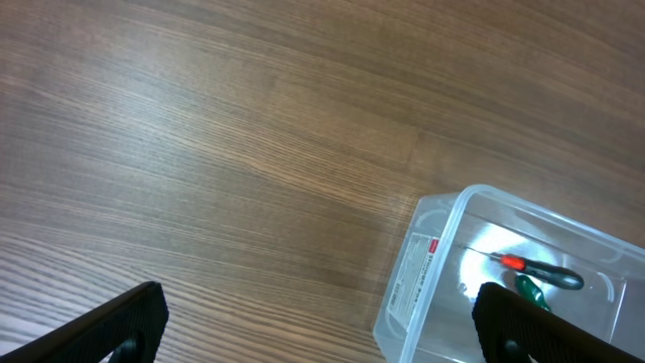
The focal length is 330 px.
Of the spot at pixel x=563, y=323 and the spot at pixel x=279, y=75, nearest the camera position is the spot at pixel x=563, y=323.
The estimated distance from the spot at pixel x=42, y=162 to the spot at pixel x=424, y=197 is 37 cm.
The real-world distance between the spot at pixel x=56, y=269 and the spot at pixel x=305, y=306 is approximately 24 cm.
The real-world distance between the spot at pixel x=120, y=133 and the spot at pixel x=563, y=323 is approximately 35 cm.
